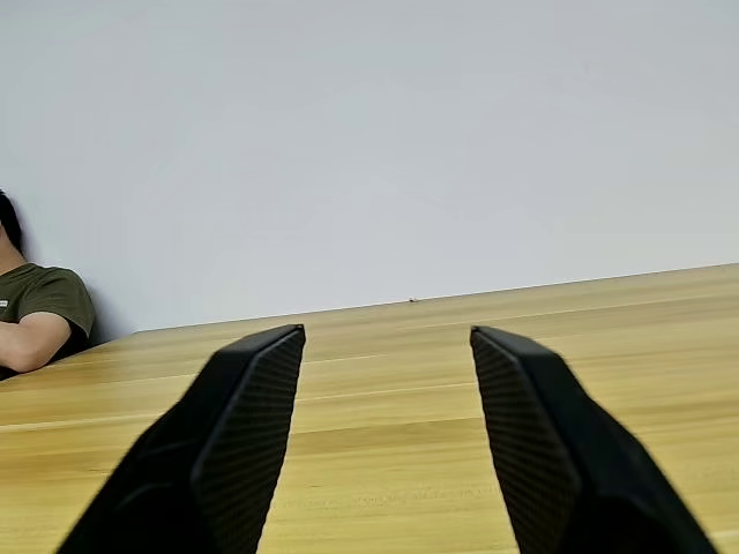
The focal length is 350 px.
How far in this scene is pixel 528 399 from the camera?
6.4 centimetres

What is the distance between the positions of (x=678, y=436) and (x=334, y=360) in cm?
34.1

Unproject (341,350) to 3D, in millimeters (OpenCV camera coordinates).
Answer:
(-48, 71, 494)

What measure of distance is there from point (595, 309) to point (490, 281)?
22.3 cm

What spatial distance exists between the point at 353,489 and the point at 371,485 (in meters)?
0.012

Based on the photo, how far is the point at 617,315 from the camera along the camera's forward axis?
0.500 meters

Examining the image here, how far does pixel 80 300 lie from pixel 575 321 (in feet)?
3.212

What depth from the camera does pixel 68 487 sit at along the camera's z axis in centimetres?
26.2

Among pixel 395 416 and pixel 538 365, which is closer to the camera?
pixel 538 365

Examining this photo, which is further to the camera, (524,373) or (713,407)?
(713,407)

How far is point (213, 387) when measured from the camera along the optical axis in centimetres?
6.3

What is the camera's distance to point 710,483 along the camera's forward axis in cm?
19.9

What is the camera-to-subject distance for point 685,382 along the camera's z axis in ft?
1.012

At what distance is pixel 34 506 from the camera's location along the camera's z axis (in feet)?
0.796

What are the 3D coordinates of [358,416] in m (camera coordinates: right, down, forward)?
(-0.015, 0.104, 0.315)

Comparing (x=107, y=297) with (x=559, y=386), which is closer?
(x=559, y=386)

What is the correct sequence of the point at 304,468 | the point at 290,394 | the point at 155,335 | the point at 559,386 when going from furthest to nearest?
the point at 155,335
the point at 304,468
the point at 290,394
the point at 559,386

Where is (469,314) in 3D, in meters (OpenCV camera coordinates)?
(0.157, 0.023, 0.584)

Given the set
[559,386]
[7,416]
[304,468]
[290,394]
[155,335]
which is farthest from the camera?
[155,335]

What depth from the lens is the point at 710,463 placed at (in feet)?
0.703

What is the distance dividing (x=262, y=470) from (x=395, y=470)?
19.0cm

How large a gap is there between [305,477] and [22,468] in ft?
0.845

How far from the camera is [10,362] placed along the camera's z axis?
0.596 metres
